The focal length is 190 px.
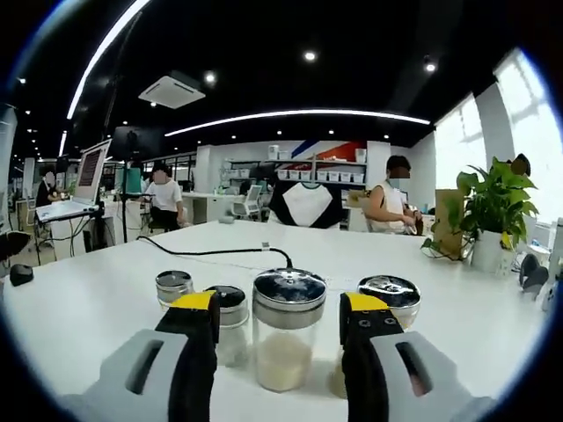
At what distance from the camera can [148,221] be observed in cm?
183.9

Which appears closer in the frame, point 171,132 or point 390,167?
point 390,167

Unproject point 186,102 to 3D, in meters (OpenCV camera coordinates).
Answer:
(-1.650, -1.921, 2.583)

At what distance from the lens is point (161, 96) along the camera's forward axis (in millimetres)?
2145

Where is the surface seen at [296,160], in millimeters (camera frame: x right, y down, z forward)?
(468, -1392, 5014)

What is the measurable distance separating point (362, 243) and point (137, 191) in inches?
71.21

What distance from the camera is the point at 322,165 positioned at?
4.813 meters

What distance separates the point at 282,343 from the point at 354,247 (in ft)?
1.939

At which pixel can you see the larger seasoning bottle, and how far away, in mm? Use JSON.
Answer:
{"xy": [286, 342], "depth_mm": 106}

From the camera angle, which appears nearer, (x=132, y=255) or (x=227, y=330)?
(x=227, y=330)

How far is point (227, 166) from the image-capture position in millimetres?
5541

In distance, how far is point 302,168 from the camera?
16.353 ft

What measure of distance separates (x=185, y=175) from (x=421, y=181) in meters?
6.751

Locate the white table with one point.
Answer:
(80, 307)

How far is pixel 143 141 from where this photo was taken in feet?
4.645

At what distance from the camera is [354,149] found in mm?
4606

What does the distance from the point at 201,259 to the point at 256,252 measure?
0.165m

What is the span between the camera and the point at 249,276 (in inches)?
14.98

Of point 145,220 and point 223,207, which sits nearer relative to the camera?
point 145,220
